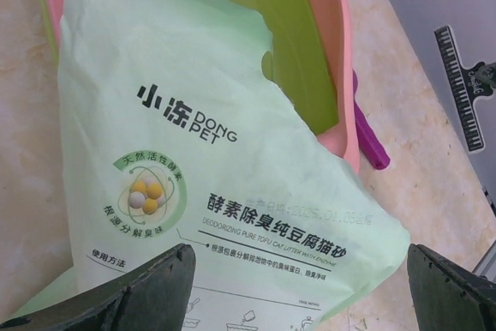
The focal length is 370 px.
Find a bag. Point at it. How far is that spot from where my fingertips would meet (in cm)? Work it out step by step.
Where the fingertips would meet: at (299, 254), depth ~ 14.9 cm
Bag: at (201, 169), depth ~ 23.4 cm
Ahead = object depth - fingertip depth = 23.4 - 14.9 = 8.5 cm
Right of the fingertips ~ -6.2 cm
Down from the fingertips ~ -4.2 cm
Distance = sqrt(ahead**2 + right**2 + down**2) = sqrt(8.5**2 + (-6.2)**2 + (-4.2)**2) = 11.3 cm
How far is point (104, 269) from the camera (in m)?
0.201
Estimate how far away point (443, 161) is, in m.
0.676
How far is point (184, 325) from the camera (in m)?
0.227
